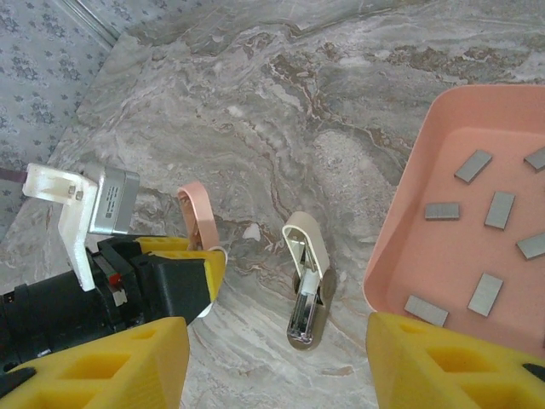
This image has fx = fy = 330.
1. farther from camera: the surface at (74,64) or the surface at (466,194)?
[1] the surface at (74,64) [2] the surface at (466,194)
[1] the surface at (74,64)
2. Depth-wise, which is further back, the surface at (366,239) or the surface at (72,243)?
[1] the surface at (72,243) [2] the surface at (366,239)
[2] the surface at (366,239)
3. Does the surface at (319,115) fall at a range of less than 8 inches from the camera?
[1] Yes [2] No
[2] No
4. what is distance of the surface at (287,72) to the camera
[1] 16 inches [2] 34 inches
[1] 16 inches
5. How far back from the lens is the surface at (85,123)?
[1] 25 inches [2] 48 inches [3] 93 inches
[1] 25 inches
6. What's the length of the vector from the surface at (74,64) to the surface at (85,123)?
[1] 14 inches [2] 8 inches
[2] 8 inches
